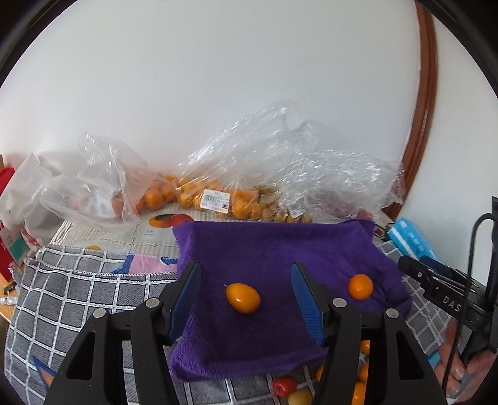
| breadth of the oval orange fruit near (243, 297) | 0.040m |
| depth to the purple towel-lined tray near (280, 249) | 0.301m |
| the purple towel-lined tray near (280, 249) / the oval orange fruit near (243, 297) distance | 0.128m |
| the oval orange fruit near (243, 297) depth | 0.192m |
